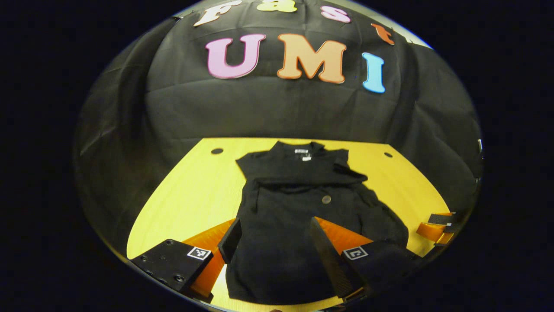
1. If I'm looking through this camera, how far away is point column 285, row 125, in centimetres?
65.1 cm
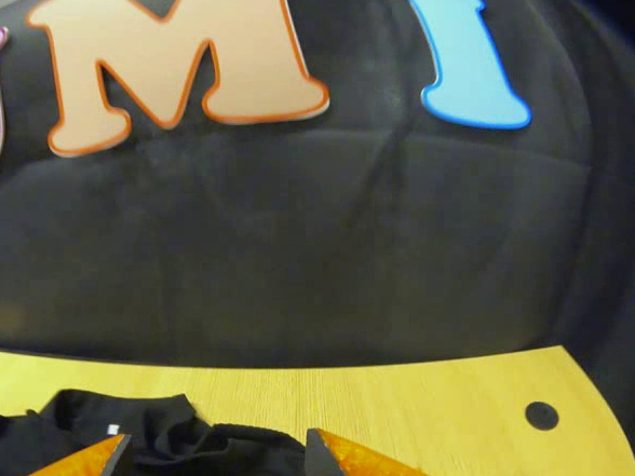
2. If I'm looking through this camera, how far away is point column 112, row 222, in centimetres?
40.0 cm
